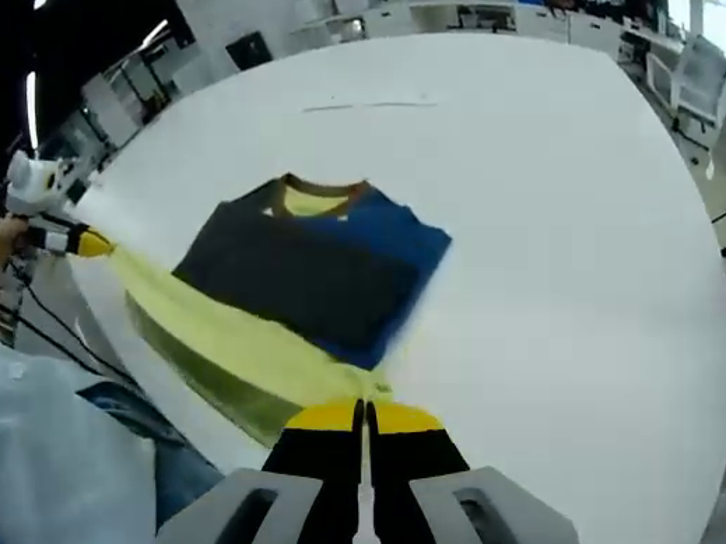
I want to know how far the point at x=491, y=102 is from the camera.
0.400 m

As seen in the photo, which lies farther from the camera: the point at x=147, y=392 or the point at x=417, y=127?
the point at x=417, y=127

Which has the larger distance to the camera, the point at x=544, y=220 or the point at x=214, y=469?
the point at x=544, y=220

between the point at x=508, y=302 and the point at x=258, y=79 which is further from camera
the point at x=258, y=79

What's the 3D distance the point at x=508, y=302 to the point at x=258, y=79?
1.177 m

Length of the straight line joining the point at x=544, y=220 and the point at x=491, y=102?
0.273 m

